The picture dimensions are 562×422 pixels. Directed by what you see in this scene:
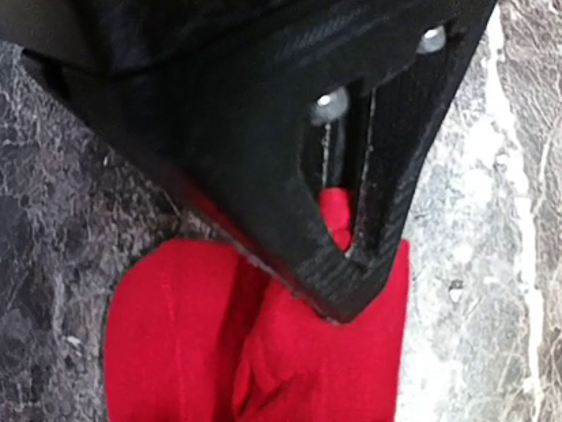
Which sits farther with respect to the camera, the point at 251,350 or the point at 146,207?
the point at 146,207

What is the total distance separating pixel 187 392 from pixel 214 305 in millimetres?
24

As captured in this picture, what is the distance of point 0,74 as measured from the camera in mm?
128

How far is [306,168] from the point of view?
0.317 ft

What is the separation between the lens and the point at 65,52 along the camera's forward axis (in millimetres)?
37

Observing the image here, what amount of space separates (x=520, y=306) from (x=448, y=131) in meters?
0.056

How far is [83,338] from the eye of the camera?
0.388 feet

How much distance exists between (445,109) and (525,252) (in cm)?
7.1

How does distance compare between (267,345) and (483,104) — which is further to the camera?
(483,104)

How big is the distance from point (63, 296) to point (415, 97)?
10.4 centimetres

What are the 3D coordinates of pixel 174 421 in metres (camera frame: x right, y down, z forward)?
(-0.027, 0.053, 0.108)

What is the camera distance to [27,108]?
0.126 metres

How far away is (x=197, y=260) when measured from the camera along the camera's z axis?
0.114 m

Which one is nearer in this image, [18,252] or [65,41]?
[65,41]

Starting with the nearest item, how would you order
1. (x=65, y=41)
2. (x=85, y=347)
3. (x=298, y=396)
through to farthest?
(x=65, y=41) < (x=298, y=396) < (x=85, y=347)

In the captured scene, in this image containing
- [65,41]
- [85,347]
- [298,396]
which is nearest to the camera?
[65,41]

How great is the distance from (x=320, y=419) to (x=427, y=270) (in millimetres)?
52

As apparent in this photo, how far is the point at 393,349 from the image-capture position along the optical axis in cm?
10.5

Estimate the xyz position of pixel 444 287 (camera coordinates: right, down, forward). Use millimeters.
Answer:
(45, 21, 123)

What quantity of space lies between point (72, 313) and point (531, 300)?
0.131 m

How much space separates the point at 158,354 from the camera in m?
0.111

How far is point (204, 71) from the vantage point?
0.034 m

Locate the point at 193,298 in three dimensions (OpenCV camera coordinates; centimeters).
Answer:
(-2.1, 2.2, 11.2)
